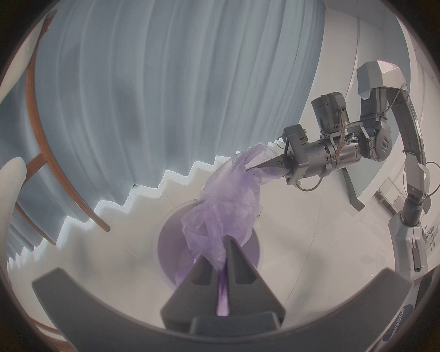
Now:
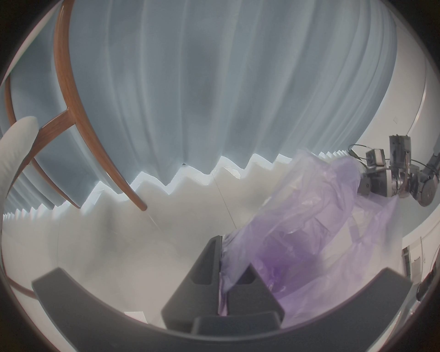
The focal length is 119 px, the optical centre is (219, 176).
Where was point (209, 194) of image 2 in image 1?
[161, 204]
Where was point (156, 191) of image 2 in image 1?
[116, 213]
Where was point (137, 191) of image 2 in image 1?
[101, 216]
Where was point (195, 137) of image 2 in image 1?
[135, 159]
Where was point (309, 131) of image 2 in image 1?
[239, 129]
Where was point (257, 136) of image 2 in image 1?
[186, 146]
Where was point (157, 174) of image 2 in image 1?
[113, 197]
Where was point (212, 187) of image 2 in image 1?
[163, 198]
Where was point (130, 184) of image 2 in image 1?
[94, 211]
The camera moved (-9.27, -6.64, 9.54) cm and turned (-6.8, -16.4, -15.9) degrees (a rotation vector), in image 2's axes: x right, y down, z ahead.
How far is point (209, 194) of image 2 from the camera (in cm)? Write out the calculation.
In image 1: (161, 204)
Lens distortion: too large to triangulate
Depth by eye ≈ 49.3 cm
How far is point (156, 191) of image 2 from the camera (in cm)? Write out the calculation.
In image 1: (116, 213)
Lens distortion: too large to triangulate
Depth by eye ≈ 45.6 cm
